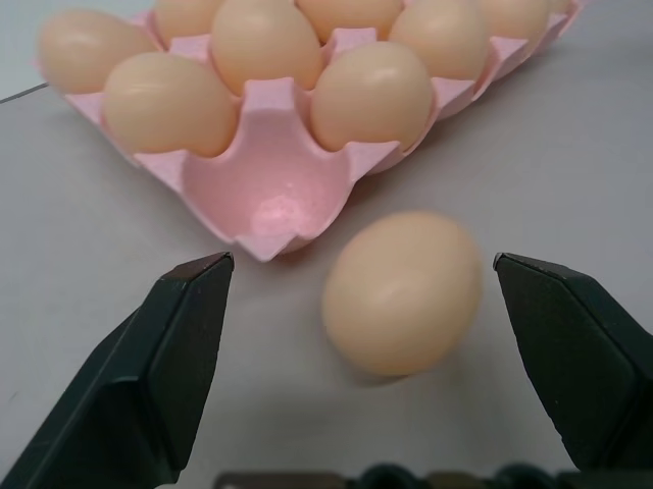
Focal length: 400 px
What's the depth to the egg located at (403,293) (centimeters)? Number only.

9.1

Estimate the distance from the camera to pixel (132,261). (in centimeters) Number only.

13.2

depth of pixel (615,447)
(in centimeters) Number only.

6.3

